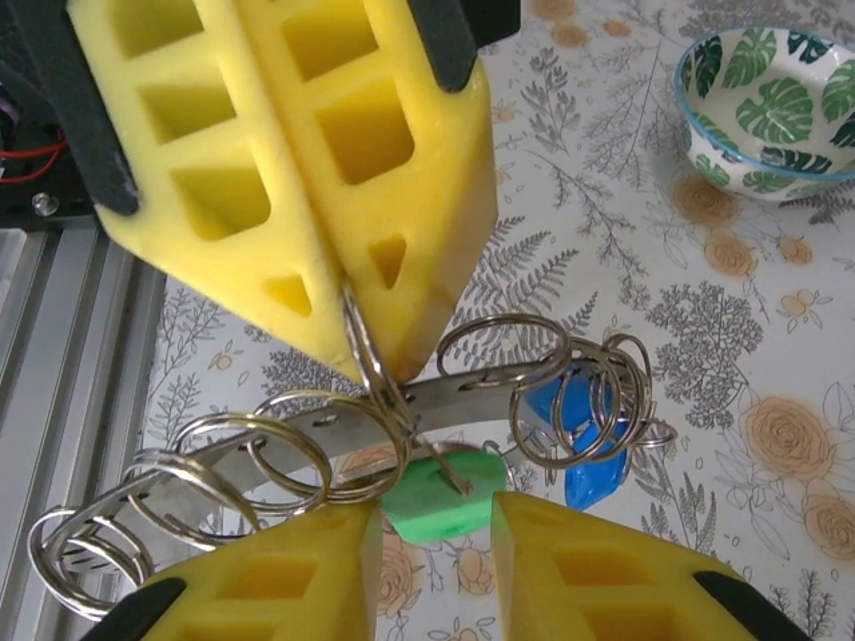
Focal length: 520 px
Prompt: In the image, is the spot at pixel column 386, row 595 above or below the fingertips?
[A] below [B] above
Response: [A]

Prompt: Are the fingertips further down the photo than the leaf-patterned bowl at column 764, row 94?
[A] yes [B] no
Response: [A]

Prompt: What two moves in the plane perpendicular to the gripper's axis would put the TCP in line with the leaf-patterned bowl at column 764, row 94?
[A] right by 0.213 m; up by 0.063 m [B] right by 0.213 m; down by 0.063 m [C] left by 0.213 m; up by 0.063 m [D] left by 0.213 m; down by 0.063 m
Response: [A]

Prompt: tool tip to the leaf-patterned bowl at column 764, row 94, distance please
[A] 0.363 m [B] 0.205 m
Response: [A]

